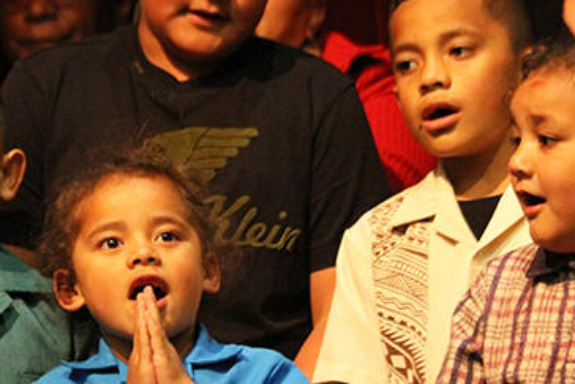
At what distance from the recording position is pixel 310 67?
6789mm

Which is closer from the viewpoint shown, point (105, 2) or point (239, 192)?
point (239, 192)

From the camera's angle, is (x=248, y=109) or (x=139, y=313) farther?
(x=248, y=109)

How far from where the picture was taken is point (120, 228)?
5733 millimetres

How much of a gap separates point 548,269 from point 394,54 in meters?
1.35

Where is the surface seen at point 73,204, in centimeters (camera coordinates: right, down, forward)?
(-37, 2, 594)

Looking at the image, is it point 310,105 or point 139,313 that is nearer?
point 139,313

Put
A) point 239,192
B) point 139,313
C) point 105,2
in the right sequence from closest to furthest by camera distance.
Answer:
1. point 139,313
2. point 239,192
3. point 105,2

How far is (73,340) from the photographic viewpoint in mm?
6135

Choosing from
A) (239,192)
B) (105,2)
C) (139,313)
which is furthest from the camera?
(105,2)

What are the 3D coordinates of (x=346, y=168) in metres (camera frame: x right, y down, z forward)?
(0.11, -0.05, 6.62)

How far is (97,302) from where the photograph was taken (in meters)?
5.69

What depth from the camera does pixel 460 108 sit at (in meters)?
6.31

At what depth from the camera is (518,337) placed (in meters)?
5.27

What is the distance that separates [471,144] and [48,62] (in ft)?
3.32

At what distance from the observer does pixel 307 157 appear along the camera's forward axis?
21.7 ft

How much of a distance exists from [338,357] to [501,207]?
0.40m

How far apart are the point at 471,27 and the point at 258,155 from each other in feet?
1.56

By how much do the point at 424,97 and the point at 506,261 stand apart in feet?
2.96

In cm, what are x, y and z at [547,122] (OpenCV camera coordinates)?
(40, -11, 537)

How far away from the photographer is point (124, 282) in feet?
18.5

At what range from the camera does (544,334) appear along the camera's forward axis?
522 centimetres

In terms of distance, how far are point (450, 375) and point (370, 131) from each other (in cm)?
137
